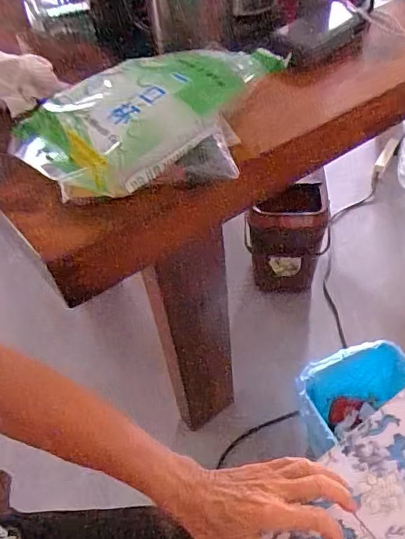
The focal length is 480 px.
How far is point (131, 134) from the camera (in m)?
0.43
